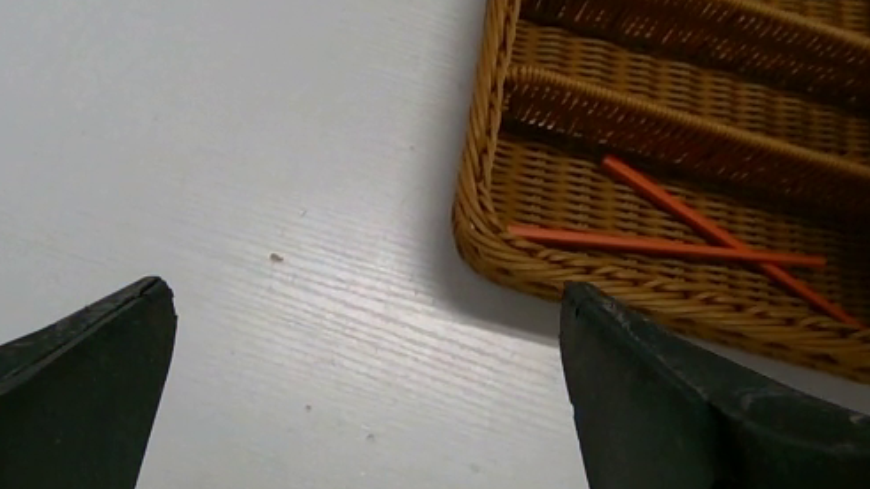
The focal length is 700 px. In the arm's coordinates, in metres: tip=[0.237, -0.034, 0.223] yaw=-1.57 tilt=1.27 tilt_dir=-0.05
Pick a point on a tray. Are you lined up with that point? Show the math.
Tray: pixel (794, 112)
Going straight down, the gripper lands at: (307, 411)
Gap right in the picture ≈ 0.299 m
Gap up in the picture ≈ 0.189 m
Picture right, in the arm's axes = (cos(yaw), sin(yaw)) = (cos(-1.57), sin(-1.57)) = (0.001, -1.000)
Picture up, in the arm's axes = (-sin(yaw), cos(yaw)) = (1.000, 0.001)
Move = gap right · picture right + gap up · picture up = 0.299 · (0.001, -1.000) + 0.189 · (1.000, 0.001) = (0.189, -0.299) m
Goal = tip + move = (0.237, -0.034) + (0.189, -0.299) = (0.426, -0.333) m
Distance to move = √(0.189² + (-0.299)²) = 0.354 m
Lined up (within 0.02 m)? 0.354 ≥ 0.02, so no
